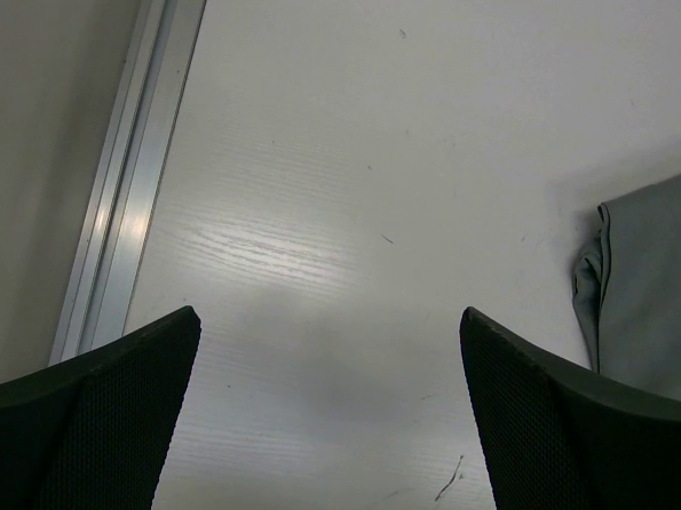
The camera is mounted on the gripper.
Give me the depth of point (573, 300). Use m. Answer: 0.370
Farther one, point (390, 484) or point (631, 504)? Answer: point (390, 484)
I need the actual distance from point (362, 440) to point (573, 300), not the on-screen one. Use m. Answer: 0.208
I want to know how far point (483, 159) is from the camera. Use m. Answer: 0.369
